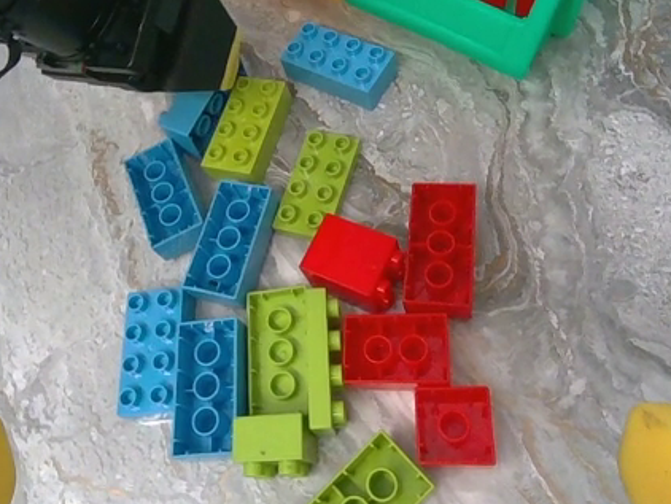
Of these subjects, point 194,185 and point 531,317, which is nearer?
point 531,317

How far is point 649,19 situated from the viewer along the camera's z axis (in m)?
0.35

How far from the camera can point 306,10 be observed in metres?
0.41

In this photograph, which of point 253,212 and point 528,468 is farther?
point 253,212

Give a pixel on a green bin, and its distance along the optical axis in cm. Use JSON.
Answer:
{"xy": [434, 0], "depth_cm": 33.2}

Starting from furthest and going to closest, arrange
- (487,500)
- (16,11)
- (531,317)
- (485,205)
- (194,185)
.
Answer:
1. (194,185)
2. (485,205)
3. (531,317)
4. (487,500)
5. (16,11)

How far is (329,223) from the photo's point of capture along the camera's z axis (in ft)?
1.01

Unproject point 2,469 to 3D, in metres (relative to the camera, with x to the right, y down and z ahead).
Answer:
(-0.050, 0.032, 0.092)

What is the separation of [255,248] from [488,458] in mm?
147

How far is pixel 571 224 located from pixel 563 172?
30 mm

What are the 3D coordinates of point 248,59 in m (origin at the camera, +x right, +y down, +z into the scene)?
(-0.057, -0.127, 0.399)

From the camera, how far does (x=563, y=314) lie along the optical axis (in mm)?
302

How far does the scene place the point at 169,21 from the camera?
0.28m

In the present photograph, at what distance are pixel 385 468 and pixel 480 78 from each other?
8.71 inches

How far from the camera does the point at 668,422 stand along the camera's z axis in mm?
87

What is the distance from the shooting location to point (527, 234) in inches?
12.58

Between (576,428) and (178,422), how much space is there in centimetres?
17.9

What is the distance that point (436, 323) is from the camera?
28.8 centimetres
